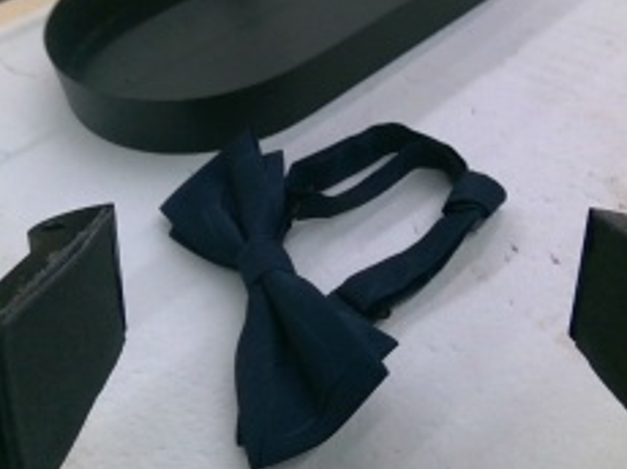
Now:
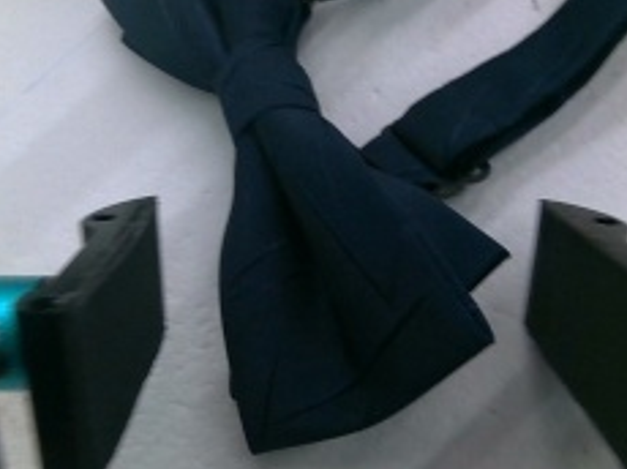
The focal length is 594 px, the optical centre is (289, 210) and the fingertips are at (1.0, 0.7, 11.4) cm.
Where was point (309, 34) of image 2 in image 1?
[290, 236]
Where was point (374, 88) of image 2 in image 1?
[325, 270]
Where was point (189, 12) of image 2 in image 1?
[219, 219]
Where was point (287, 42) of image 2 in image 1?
[279, 238]
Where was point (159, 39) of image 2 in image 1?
[200, 232]
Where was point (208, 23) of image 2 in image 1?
[233, 225]
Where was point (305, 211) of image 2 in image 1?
[291, 323]
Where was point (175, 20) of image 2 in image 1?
[211, 223]
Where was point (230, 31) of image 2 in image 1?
[247, 230]
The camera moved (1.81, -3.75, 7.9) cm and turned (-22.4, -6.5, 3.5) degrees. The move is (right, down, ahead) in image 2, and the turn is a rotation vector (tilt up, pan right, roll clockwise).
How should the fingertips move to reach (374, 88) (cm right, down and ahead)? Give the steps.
Same point in image 1: (325, 270)
Lens distortion: small
With the camera's turn undone = (325, 270) rotated by (22.4, 6.5, -3.5) degrees = (393, 27)
Parallax in y = 27 - 88 = -61 px
Pixels from centre = 27 - 210 = -183 px
Depth = (focal length × move down - pixels from centre × move ahead) / parallax = (594 × (-3.75) - (-183) × 7.9) / (-61) = (-2227.5 - (-1445.7)) / (-61) = -781.8 / (-61) = 12.8 cm
Right of the camera = (x - centre x) × depth / focal length = (374 - 289) × 12.8 / 594 = 1.8 cm
Down from the camera = (y - centre y) × depth / focal length = (88 - 210) × 12.8 / 594 = -2.6 cm
From the fingertips = (right, down, depth) - fingertips = (1.8, -2.6, 12.8) - (1.0, 0.7, 11.4) = (0.8, -3.3, 1.4) cm
Between the fingers? no
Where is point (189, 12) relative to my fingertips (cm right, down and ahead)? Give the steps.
Same point in image 1: (219, 219)
Lens distortion: small
With the camera's turn undone = (219, 219) rotated by (22.4, 6.5, -3.5) degrees = (278, -21)
Parallax in x = 278 - 189 = 89 px
Pixels from centre = 278 - 289 = -11 px
Depth = (focal length × move right - pixels from centre × move ahead) / parallax = (594 × 1.81 - (-11) × 7.9) / 89 = (1075.14 - (-86.9)) / 89 = 1162.04 / 89 = 13.1 cm
Right of the camera = (x - centre x) × depth / focal length = (189 - 289) × 13.1 / 594 = -2.2 cm
Down from the camera = (y - centre y) × depth / focal length = (12 - 210) × 13.1 / 594 = -4.4 cm
From the fingertips = (right, down, depth) - fingertips = (-2.2, -4.4, 13.1) - (1.0, 0.7, 11.4) = (-3.2, -5.1, 1.7) cm
Between the fingers? no
